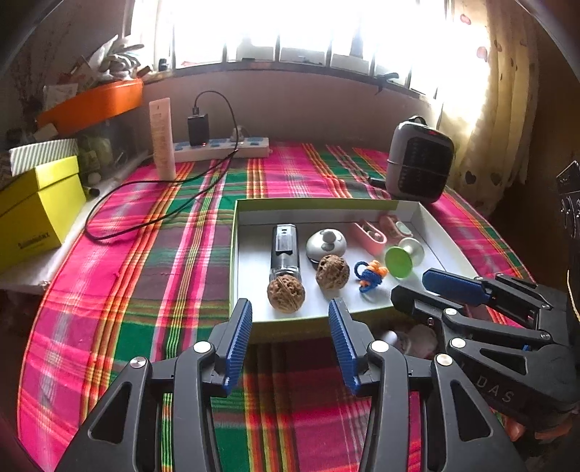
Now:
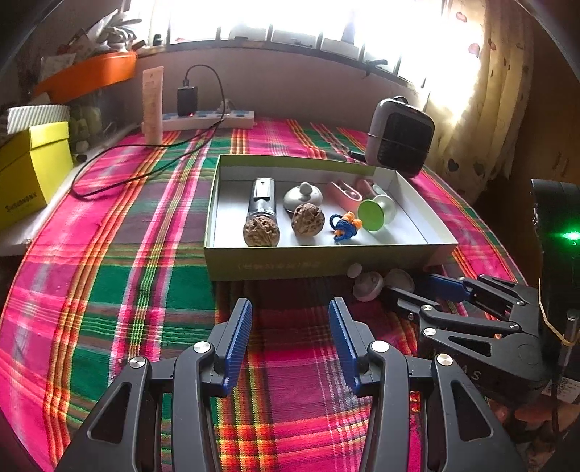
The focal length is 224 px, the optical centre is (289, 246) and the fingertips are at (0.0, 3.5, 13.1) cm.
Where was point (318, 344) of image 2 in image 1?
[343, 402]
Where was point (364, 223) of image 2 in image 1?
[390, 270]
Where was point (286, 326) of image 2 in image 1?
[312, 387]
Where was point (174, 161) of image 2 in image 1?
[190, 200]
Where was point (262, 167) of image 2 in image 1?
[282, 210]
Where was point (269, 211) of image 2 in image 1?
[293, 268]
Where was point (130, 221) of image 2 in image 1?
[148, 273]
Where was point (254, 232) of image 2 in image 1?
[279, 295]
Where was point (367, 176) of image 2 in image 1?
[389, 211]
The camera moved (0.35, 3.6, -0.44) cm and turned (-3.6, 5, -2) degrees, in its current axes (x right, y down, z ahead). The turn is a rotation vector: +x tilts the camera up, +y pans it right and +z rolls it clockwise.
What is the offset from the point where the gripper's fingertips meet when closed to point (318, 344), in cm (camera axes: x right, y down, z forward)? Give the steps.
In image 1: (343, 402)
Lens distortion: too large to triangulate
Estimated depth ≈ 13.7 cm
Right of the camera ≈ 1.9 cm
Down from the camera ≈ 6.5 cm
Offset = (right, down, depth) - fingertips = (1.9, 6.5, 13.7) - (0.0, 3.5, 13.1) = (1.9, 3.0, 0.6) cm
Is that point where the fingertips would close? no
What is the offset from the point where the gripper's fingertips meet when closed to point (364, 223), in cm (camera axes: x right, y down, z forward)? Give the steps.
In image 1: (390, 270)
Lens distortion: too large to triangulate
Estimated depth ≈ 22.6 cm
Right of the camera ≈ 7.8 cm
Down from the camera ≈ -2.4 cm
Offset = (right, down, depth) - fingertips = (7.8, -2.4, 22.6) - (0.0, 3.5, 13.1) = (7.8, -5.9, 9.5) cm
Is that point where the fingertips would close? no
